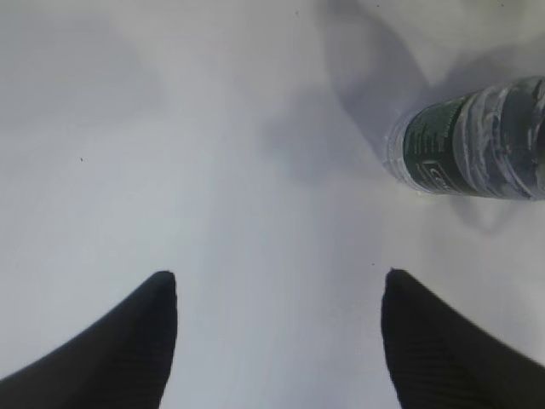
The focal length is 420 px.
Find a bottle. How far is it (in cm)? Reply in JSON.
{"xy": [475, 144], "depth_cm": 19.2}
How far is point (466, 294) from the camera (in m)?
0.299
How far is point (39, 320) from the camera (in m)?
0.255
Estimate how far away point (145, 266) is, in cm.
26.3
